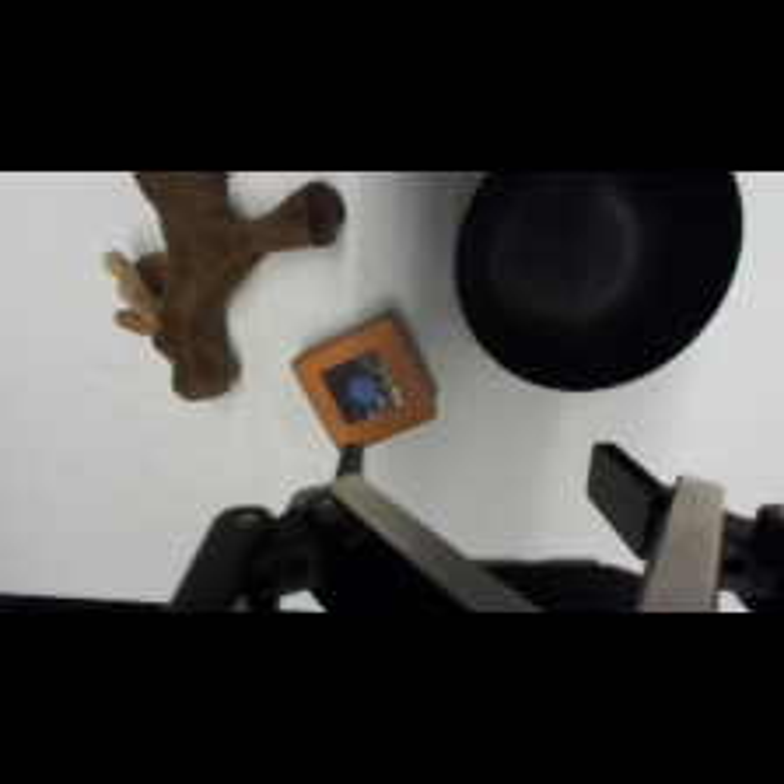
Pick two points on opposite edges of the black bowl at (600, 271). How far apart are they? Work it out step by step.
True size ≈ 18.2 cm
Edges: (456, 281), (729, 281)
Size in the image = 729 - 456 = 273 px
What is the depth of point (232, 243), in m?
0.29
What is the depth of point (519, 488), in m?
0.40
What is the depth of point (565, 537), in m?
0.41
